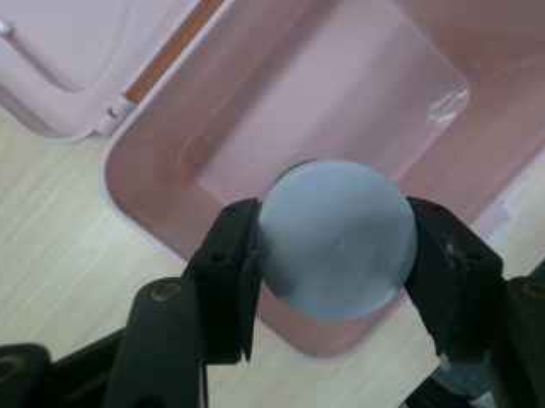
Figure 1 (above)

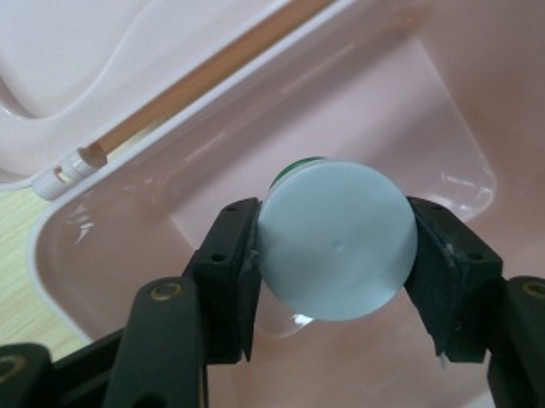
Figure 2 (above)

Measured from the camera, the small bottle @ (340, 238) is 3 inches away.
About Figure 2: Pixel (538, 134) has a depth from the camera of 7 inches.
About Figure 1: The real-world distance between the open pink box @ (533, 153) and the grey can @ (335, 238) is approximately 6 inches.
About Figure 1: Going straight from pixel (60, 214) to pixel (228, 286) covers 11 inches.
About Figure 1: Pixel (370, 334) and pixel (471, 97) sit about 8 inches from each other.
